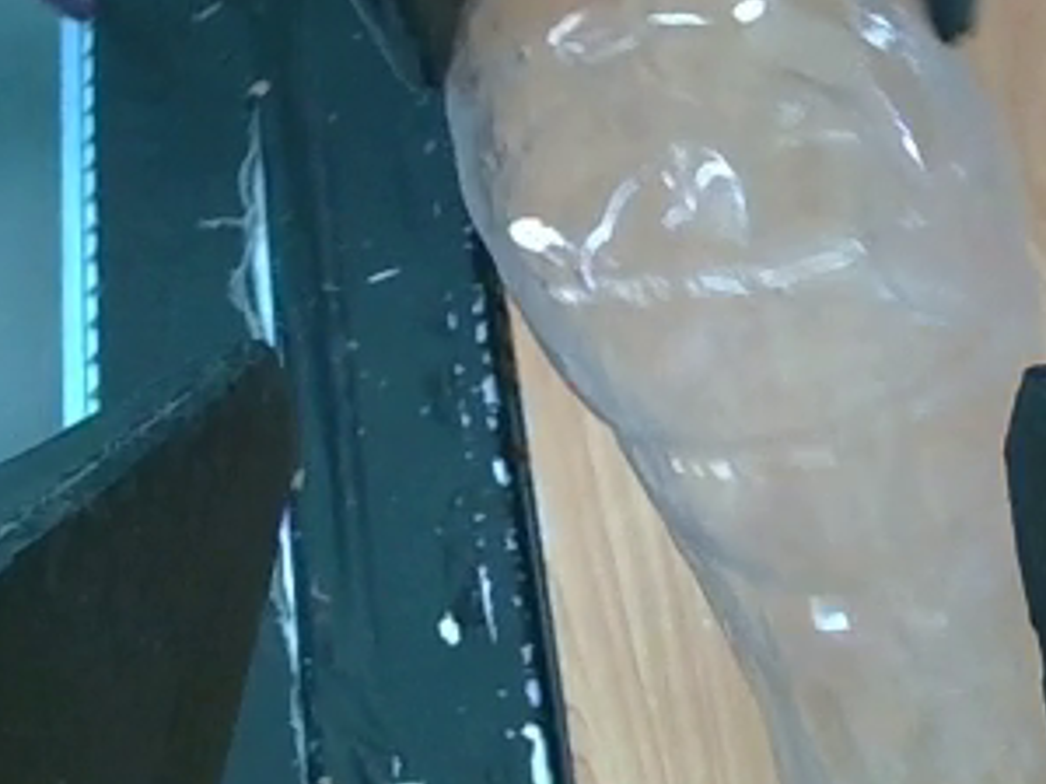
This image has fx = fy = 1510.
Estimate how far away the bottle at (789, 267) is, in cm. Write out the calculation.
Actual size ≈ 5.5 cm
Edge pixels: (574, 384), (1008, 149)
Apparent size = √((1008 - 574)² + (384 - 149)²) = 494 px
Distance = focal length × actual size / apparent size = 1510 × 5.5 / 494 = 16.8 cm
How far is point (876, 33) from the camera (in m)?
0.156
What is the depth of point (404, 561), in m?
0.399
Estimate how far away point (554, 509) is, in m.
0.397
